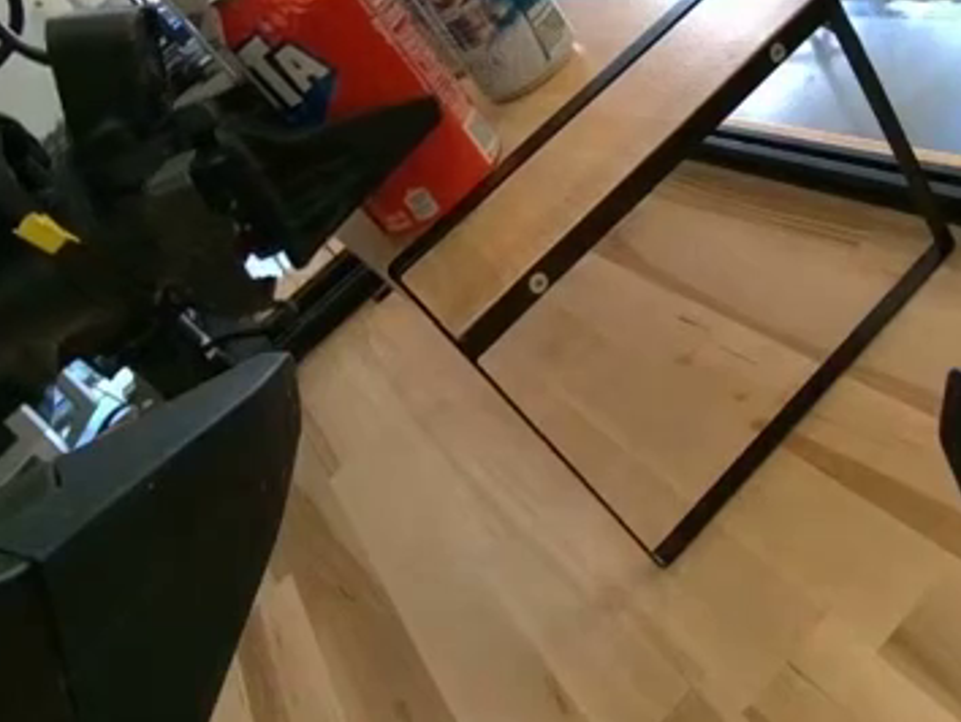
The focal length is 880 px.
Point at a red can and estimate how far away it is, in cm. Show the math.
Position in the image: (316, 25)
Opposite edges: (304, 126), (421, 29)
Apparent size = √((421 - 304)² + (126 - 29)²) = 152 px
True size ≈ 6.2 cm
Distance = focal length · true size / apparent size = 880 · 6.2 / 152 = 35.9 cm
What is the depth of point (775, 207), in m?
0.513
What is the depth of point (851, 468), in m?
0.355
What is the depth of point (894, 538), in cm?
32.2
